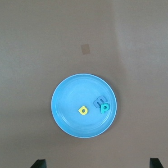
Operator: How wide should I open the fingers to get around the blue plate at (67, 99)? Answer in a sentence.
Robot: From the image, the width of the blue plate at (67, 99) is estimated at 19.9 cm.
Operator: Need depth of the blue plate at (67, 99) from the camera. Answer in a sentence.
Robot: Seen from the camera, the blue plate at (67, 99) lies at a depth of 54.3 cm.
